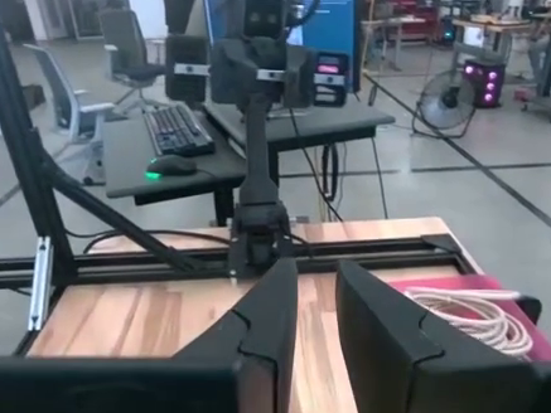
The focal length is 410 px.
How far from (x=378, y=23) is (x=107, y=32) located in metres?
3.609

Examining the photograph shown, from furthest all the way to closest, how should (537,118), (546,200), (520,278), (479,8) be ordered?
(479,8), (537,118), (546,200), (520,278)

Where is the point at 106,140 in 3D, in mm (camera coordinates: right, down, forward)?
(-524, -206, 1275)

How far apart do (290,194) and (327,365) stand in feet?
7.673

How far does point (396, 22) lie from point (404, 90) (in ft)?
3.750

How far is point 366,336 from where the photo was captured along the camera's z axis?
80mm

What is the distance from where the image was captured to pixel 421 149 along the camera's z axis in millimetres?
3863

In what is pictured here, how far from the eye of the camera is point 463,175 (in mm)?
3327

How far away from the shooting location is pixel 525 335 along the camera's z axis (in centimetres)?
52.9

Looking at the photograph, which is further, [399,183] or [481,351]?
[399,183]

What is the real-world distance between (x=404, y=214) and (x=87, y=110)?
2500mm

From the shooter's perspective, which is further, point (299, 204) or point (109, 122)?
point (299, 204)

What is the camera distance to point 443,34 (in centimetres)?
567.3

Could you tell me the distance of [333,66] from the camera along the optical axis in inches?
36.93

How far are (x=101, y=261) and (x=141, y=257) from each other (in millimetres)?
77

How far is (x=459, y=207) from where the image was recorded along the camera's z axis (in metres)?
2.864

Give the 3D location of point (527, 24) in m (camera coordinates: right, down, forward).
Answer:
(2.874, -2.076, 4.614)

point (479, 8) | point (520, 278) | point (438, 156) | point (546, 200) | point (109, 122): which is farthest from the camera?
point (479, 8)

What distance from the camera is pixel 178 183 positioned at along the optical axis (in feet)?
3.296

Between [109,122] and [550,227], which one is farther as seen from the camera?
[550,227]

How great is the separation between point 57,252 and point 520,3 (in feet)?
18.909

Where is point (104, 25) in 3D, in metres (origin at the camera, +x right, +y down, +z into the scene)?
(-1.878, -1.984, 4.485)

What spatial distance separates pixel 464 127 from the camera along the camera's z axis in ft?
14.192
